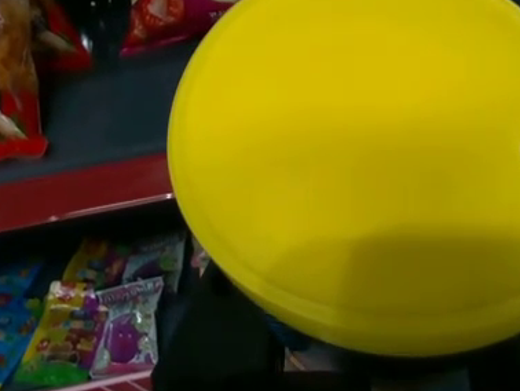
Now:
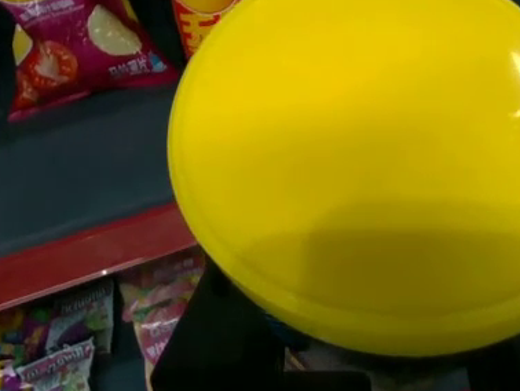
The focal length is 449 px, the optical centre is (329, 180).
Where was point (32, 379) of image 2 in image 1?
[108, 302]
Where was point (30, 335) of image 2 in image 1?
[111, 265]
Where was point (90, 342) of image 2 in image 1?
[160, 279]
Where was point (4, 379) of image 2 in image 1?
[86, 299]
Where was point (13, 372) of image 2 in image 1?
[93, 294]
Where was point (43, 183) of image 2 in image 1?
[142, 108]
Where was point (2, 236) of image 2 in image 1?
[104, 146]
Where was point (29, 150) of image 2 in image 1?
[133, 80]
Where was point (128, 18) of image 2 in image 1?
out of view
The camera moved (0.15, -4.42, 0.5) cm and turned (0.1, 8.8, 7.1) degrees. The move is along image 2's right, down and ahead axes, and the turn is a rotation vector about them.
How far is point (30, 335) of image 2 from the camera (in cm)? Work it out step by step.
In image 1: (111, 265)
Lens distortion: small
Without the rotation = (111, 265) rotated by (-0.1, -8.8, -7.1) degrees = (32, 307)
Shift in y = 307 − 335 = -28 px
Pixels from centre = 307 − 180 = 127 px
Depth = (focal length × move down − pixels from centre × move ahead) / shift = (449 × (-4.42) − 127 × 0.5) / (-28) = (-1984.58 − 63.5) / (-28) = -2048.08 / (-28) = 73.1 cm
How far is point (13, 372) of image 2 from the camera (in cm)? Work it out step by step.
In image 1: (93, 294)
Lens distortion: small
Without the rotation = (93, 294) rotated by (-0.1, -8.8, -7.1) degrees = (15, 342)
Shift in y = 342 − 372 = -30 px
Pixels from centre = 342 − 180 = 162 px
Depth = (focal length × move down − pixels from centre × move ahead) / shift = (449 × (-4.42) − 162 × 0.5) / (-30) = (-1984.58 − 81) / (-30) = -2065.58 / (-30) = 68.9 cm
